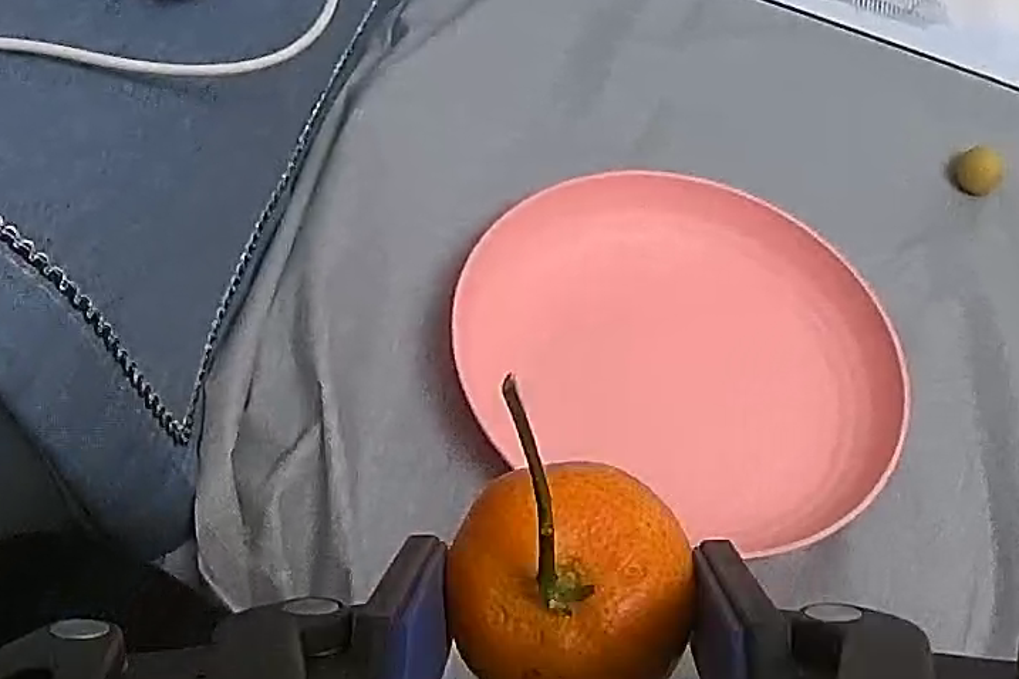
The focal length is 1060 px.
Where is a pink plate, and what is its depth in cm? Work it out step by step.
Location: (678, 328)
Opposite edges: (466, 261), (901, 443)
Span in pixels = √((901 − 466)² + (443 − 261)²) = 472 px
True span ≈ 20.2 cm
Distance = focal length × true span ÷ span in pixels = 1060 × 20.2 ÷ 472 = 45.4 cm
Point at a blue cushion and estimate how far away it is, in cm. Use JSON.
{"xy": [63, 226], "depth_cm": 28.7}
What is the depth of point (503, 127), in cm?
52.7
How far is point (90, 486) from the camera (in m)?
0.30
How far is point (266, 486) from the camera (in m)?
0.37
